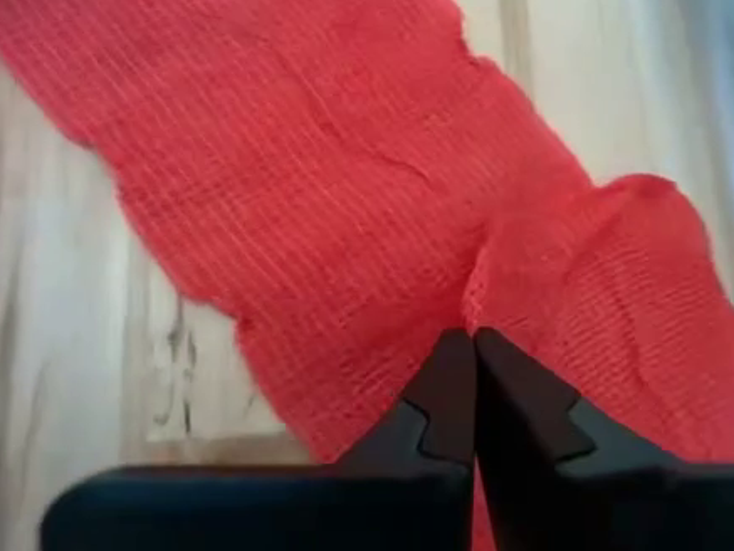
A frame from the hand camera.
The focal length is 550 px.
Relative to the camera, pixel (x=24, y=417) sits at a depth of 106 millimeters.
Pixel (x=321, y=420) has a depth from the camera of 111 millimeters.
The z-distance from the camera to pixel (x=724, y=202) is 147 millimeters.
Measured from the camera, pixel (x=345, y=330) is 114 millimeters away.
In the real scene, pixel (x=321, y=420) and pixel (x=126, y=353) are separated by 41 millimeters, point to point.
